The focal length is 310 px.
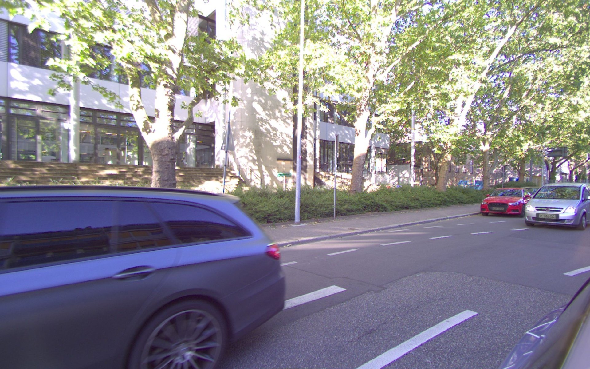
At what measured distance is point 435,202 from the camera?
58.0 ft

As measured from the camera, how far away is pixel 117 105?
1077 cm

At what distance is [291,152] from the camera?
21034 millimetres

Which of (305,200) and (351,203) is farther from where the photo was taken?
(351,203)

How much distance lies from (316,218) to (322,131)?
19462 millimetres

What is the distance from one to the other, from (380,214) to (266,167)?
858cm

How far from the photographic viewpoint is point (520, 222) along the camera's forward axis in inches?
476

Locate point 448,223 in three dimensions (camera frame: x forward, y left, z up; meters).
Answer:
(11.95, -6.17, -1.60)

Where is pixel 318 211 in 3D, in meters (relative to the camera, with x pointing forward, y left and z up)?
(11.63, -1.05, -1.11)

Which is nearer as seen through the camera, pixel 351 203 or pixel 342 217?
pixel 342 217

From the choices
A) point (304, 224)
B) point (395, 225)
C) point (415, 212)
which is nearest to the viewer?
point (304, 224)

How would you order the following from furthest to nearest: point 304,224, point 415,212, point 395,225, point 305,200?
point 415,212, point 305,200, point 395,225, point 304,224

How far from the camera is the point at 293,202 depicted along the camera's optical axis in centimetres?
1156

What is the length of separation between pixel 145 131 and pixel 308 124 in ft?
48.3

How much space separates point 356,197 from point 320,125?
17275 millimetres

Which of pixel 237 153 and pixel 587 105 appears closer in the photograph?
pixel 237 153

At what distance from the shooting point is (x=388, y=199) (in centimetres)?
1544

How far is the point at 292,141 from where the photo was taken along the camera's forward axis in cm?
2105

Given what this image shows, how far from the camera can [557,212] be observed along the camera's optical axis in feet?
34.5

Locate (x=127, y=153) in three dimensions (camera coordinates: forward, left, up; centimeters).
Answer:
(2213, 1182, 189)

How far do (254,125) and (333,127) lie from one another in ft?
44.1

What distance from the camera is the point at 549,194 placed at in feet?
40.9

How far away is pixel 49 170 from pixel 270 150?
11.4 metres
